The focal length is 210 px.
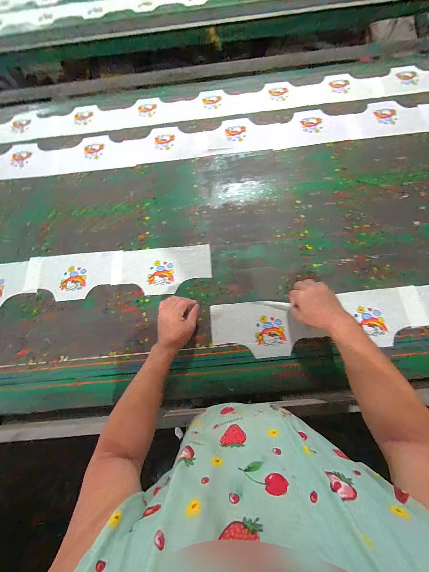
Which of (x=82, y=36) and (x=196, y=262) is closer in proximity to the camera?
(x=196, y=262)

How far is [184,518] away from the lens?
22.8cm

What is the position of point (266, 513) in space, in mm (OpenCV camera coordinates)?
(57, 250, 231)

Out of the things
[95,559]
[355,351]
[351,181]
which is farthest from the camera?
[351,181]

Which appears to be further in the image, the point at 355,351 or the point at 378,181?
the point at 378,181

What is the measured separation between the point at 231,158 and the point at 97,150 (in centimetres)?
50.7

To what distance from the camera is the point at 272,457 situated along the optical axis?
30.8 centimetres

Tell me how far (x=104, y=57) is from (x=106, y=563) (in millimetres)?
2068

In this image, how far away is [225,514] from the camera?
0.762ft

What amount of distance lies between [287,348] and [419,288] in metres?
0.394

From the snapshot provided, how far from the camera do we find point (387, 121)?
0.756 meters

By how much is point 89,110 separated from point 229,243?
82.1cm

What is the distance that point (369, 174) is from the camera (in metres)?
0.703

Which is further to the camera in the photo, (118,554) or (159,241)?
(159,241)

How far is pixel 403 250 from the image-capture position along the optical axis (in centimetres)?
62.0

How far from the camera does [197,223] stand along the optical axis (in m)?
0.683

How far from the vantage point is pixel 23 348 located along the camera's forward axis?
0.598 meters

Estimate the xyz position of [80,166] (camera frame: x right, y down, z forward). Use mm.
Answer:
(-485, -430, 758)

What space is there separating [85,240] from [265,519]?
763 millimetres

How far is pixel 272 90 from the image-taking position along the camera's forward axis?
83.7 centimetres

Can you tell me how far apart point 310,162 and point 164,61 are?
1312 mm

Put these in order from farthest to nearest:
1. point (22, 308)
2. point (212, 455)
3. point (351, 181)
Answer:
point (351, 181) → point (22, 308) → point (212, 455)

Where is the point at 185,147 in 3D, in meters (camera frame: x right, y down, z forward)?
(-0.106, -0.508, 0.767)
